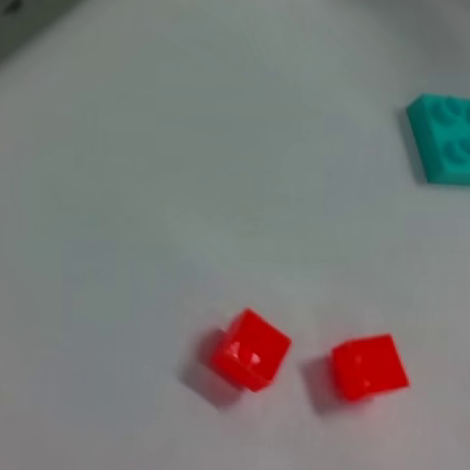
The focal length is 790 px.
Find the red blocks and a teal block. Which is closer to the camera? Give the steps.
Red blocks: pixel (251, 350), depth ≈ 21.3 cm
Teal block: pixel (461, 141), depth ≈ 27.7 cm
Compare the depths: 21.3 < 27.7
Answer: red blocks
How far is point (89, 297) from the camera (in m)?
0.22
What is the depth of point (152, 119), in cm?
24.9
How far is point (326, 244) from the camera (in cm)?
25.3
